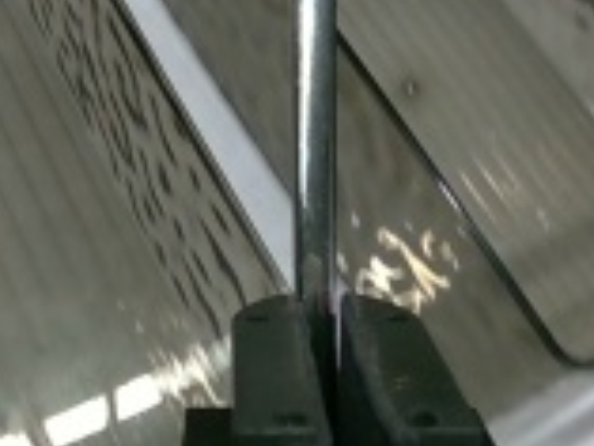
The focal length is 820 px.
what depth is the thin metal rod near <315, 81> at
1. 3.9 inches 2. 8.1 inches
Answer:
1
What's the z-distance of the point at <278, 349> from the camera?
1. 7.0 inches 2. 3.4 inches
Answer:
2
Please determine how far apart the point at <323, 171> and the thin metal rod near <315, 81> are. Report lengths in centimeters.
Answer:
1.1 centimeters
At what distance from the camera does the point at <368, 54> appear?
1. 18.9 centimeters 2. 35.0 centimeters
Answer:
2
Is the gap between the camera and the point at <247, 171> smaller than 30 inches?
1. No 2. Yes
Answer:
2
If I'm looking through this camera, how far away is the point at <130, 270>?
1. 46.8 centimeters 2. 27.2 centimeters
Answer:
2
